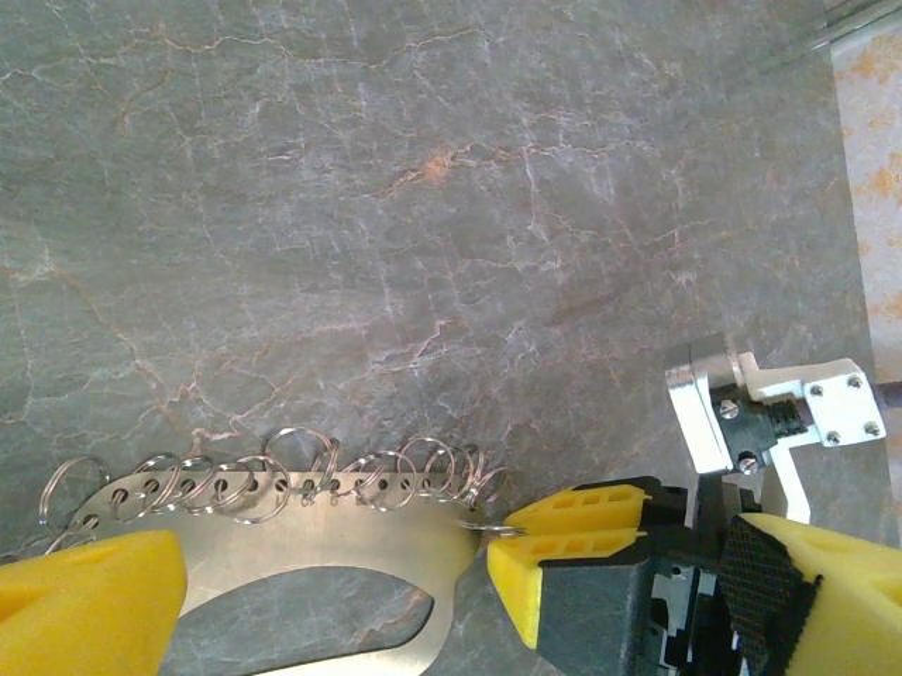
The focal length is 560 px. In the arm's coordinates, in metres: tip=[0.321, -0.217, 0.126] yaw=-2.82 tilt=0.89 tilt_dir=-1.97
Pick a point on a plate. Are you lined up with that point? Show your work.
Plate: pixel (309, 541)
Going straight down, the gripper lands at: (237, 495)
Gap right in the image: about 0.025 m
Gap up in the image: about -0.017 m
Image right, in the arm's axes = (cos(yaw), sin(yaw)) = (cos(-2.82), sin(-2.82)) = (-0.949, -0.316)
Image up, in the arm's axes = (-sin(yaw), cos(yaw)) = (0.316, -0.949)
Move = gap right * image right + gap up * image up = 0.025 * (-0.949, -0.316) + (-0.017) * (0.316, -0.949) = (-0.029, 0.008) m
New position = tip + move = (0.321, -0.217) + (-0.029, 0.008) = (0.292, -0.209) m
Distance to move = sqrt((-0.029)^2 + 0.008^2) = 0.030 m
Lined up (within 0.02 m)? 0.030 >= 0.02, so no
